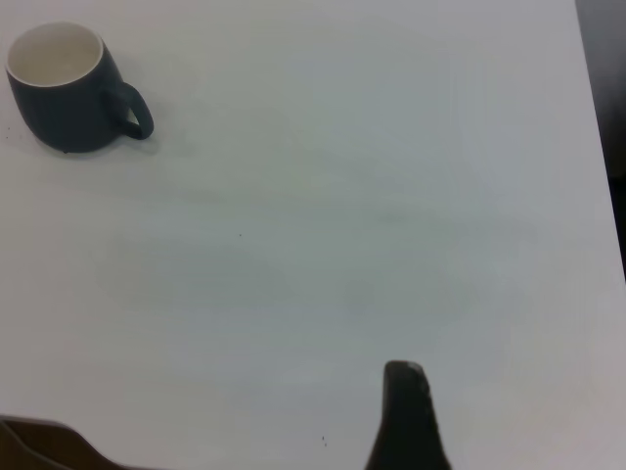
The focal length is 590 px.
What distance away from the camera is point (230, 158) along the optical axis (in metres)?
0.570

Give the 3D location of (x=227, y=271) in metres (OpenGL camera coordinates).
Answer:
(-0.069, -0.027, -0.512)

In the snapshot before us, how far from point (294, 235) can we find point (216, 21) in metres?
0.283

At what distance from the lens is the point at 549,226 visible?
1.793 ft

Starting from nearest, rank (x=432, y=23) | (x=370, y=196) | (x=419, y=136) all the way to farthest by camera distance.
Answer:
(x=370, y=196)
(x=419, y=136)
(x=432, y=23)

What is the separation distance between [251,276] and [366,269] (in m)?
0.100

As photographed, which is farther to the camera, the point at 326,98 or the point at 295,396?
the point at 326,98

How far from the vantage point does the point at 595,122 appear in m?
0.610

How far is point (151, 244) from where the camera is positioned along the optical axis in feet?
1.712

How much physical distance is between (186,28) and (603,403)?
54.1 cm

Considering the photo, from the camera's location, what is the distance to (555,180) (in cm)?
57.2

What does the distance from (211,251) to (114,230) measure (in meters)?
0.088

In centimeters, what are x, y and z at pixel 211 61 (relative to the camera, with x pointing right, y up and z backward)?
(-10.1, 18.9, -63.0)

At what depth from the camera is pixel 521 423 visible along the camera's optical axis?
0.459 m

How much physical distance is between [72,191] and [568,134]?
482 mm

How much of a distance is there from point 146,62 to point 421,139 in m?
0.296

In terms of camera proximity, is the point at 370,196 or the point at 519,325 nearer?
the point at 519,325

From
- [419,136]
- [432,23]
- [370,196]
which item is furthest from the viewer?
[432,23]

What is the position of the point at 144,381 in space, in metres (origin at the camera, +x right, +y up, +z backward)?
(-0.126, -0.109, -0.463)

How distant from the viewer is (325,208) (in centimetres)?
54.7

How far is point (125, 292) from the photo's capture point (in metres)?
0.499

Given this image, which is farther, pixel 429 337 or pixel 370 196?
pixel 370 196

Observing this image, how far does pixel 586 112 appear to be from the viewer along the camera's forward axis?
0.616 m
